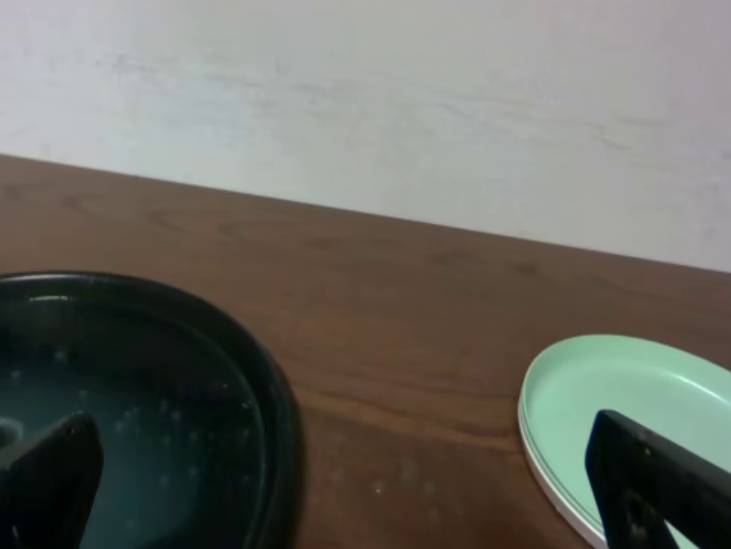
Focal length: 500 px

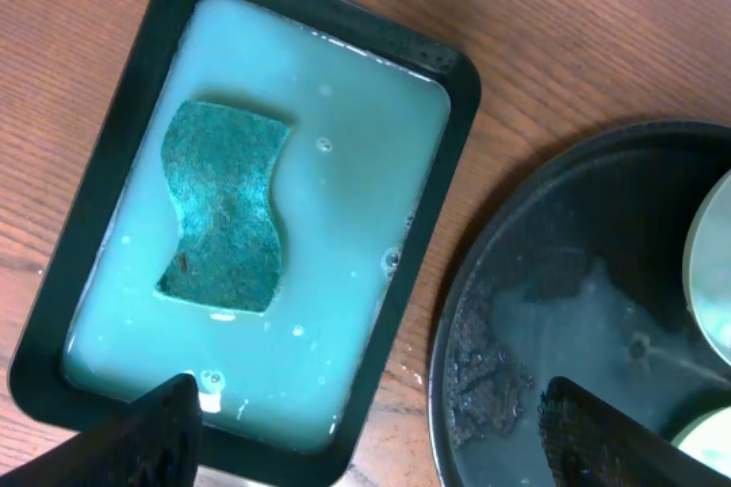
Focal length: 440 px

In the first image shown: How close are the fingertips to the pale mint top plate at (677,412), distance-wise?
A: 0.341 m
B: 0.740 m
A
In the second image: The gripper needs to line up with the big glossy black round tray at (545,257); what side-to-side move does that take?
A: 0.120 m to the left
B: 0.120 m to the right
B
